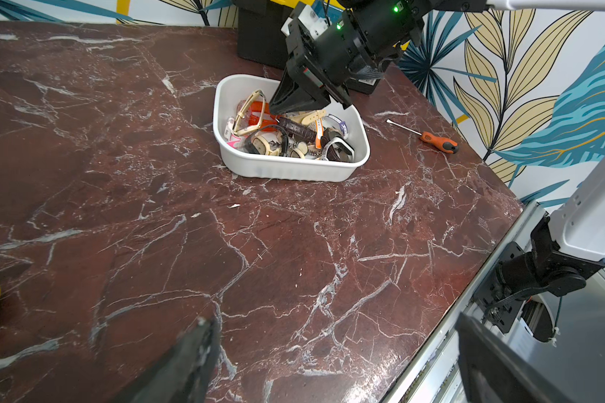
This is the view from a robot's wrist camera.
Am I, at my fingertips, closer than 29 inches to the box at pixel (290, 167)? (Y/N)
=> Y
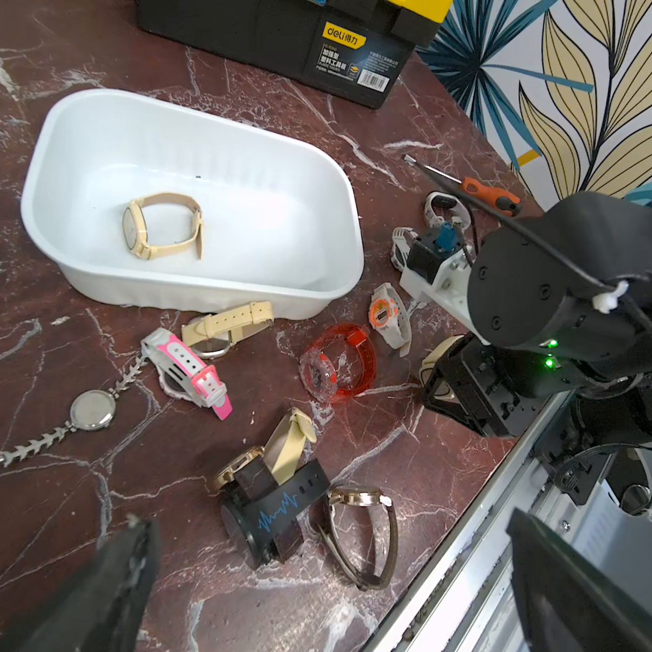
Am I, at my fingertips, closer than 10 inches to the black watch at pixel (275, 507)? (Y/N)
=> Y
